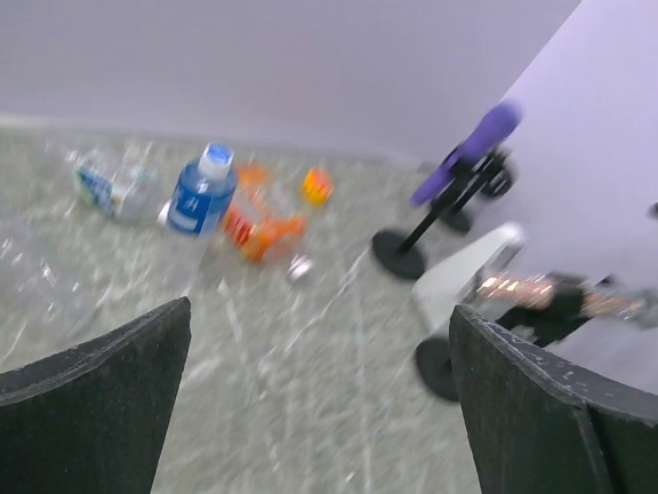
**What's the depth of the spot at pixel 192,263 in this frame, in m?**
0.612 m.

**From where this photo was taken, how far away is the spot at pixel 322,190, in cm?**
80.0 cm.

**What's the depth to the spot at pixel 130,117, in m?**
0.721 m.

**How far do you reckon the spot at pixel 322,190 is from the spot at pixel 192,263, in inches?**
11.2 in.

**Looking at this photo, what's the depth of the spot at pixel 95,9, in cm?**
57.6 cm.

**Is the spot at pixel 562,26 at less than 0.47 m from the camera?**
No.

